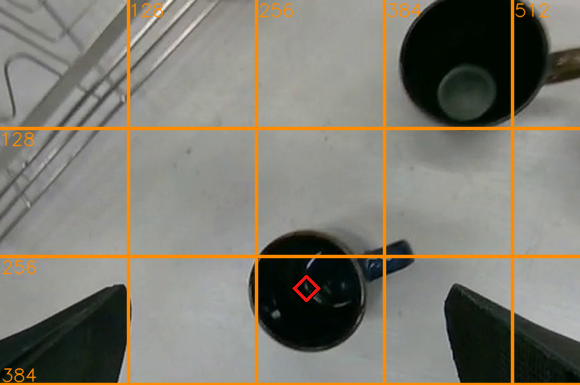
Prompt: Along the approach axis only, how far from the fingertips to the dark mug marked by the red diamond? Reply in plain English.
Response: I'd say 11 cm.

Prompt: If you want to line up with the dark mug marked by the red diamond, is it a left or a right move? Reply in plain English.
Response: Right.

